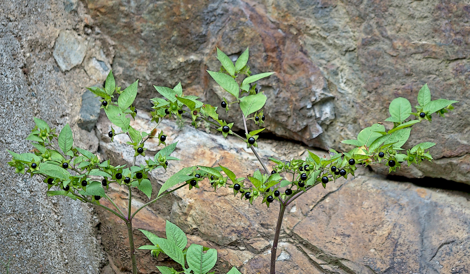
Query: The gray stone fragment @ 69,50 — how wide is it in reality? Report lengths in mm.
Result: Roughly 79 mm.
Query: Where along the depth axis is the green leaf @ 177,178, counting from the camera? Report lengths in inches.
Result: The green leaf @ 177,178 sits about 40.7 in away.
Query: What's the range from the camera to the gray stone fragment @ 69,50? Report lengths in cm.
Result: Its depth is about 137.6 cm.
